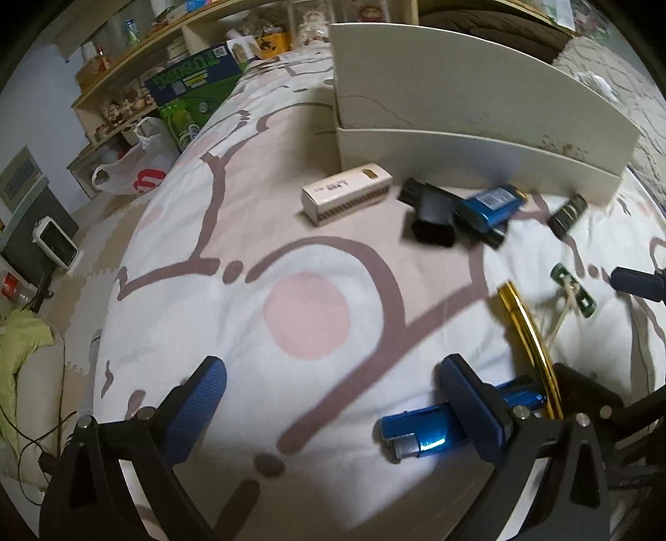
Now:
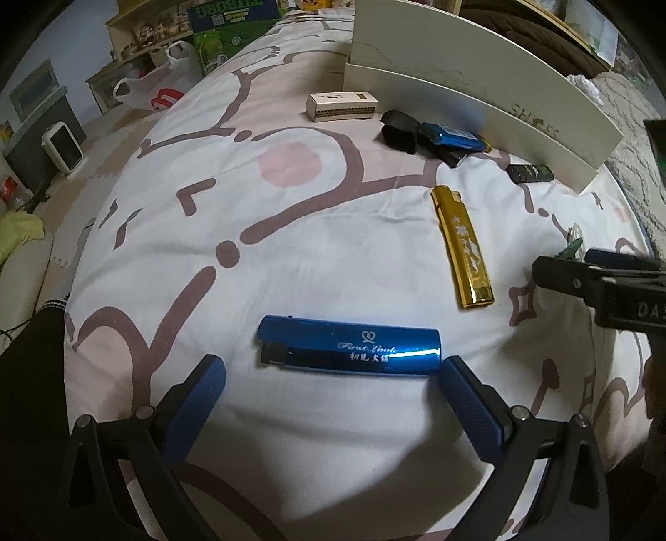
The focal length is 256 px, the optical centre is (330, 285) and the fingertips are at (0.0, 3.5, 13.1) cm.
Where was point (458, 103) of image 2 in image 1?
[485, 152]
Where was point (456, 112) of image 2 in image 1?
[484, 164]
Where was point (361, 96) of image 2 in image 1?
[369, 174]
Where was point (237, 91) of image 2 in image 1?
[210, 188]
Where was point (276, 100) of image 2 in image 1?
[261, 197]
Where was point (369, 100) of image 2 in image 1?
[382, 178]
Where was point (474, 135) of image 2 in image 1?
[509, 191]
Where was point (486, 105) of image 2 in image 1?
[516, 146]
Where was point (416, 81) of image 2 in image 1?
[433, 136]
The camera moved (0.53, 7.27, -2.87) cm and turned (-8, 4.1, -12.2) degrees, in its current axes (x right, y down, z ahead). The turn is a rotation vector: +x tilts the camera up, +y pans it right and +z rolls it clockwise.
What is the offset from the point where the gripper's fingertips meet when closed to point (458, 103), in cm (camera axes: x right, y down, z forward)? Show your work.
Same point in image 1: (485, 152)
Lens distortion: too large to triangulate
Estimated depth ≈ 16.1 cm
Right of the camera ≈ 11.2 cm
Down from the camera ≈ -15.9 cm
From the fingertips = (right, down, depth) − fingertips = (11.2, -15.9, 16.1) − (0.0, 3.5, 13.1) = (11.2, -19.4, 3.0) cm
If I closed now, would that point be between the fingertips? no
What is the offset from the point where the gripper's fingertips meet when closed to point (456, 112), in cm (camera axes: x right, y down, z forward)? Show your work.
Same point in image 1: (484, 164)
Lens distortion: too large to triangulate
Estimated depth ≈ 17.1 cm
Right of the camera ≈ 11.4 cm
Down from the camera ≈ -15.5 cm
From the fingertips = (right, down, depth) − fingertips = (11.4, -15.5, 17.1) − (0.0, 3.5, 13.1) = (11.4, -19.0, 4.0) cm
If I closed now, would that point be between the fingertips? no
